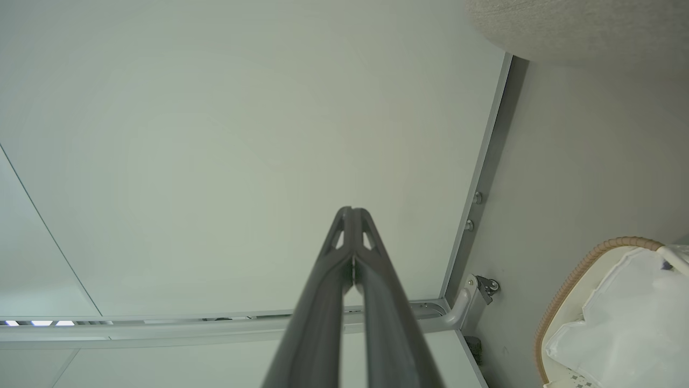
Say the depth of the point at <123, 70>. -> 527 millimetres
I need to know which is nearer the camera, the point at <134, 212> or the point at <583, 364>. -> The point at <583, 364>
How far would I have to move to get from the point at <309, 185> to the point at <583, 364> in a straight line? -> 626 millimetres
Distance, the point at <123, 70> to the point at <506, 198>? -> 954 millimetres
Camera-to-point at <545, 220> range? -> 574 millimetres
